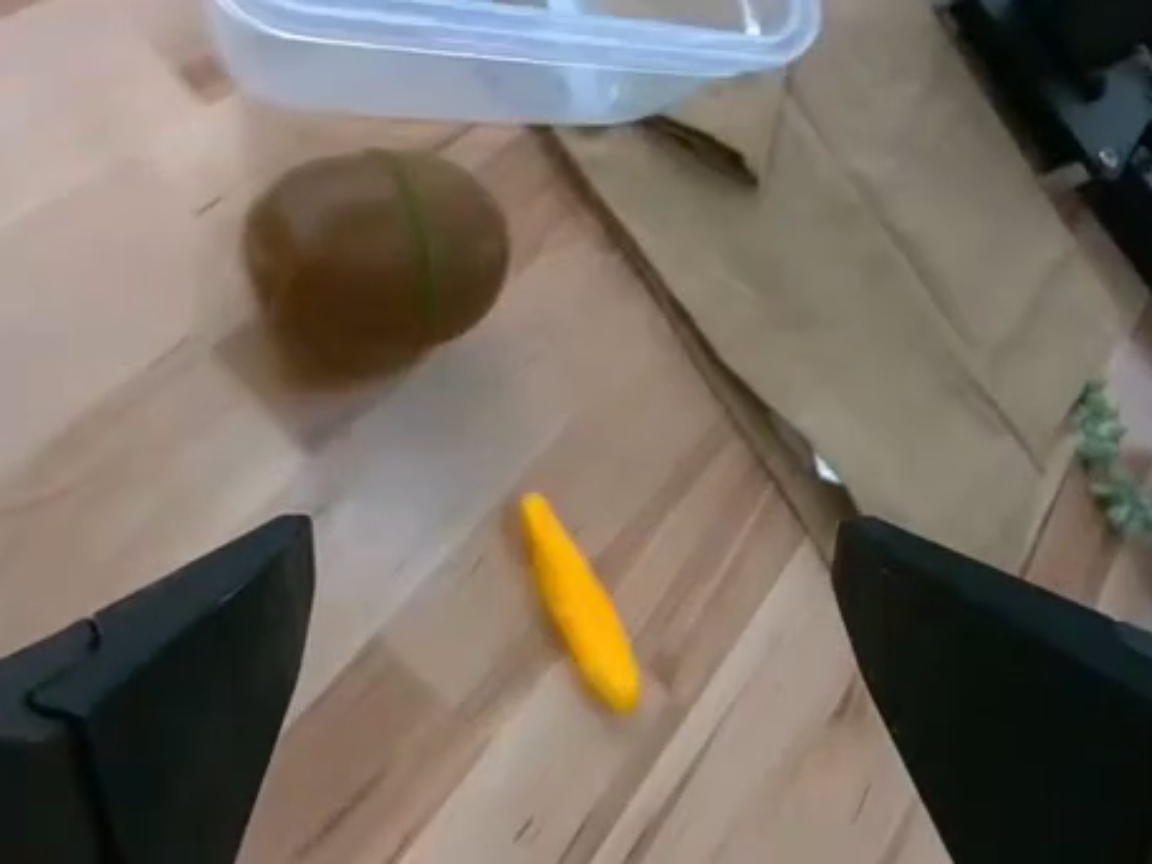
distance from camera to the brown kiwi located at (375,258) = 19 cm
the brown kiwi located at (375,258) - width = 6 cm
